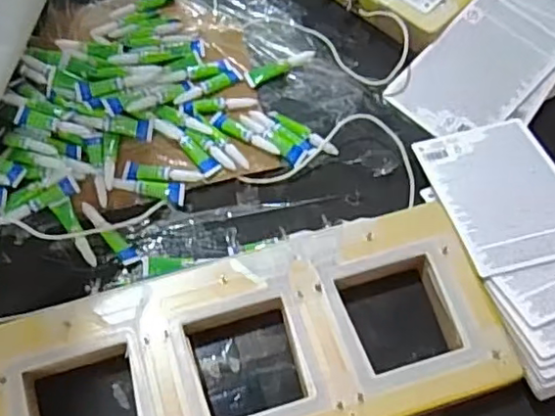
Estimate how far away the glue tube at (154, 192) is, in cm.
60.0
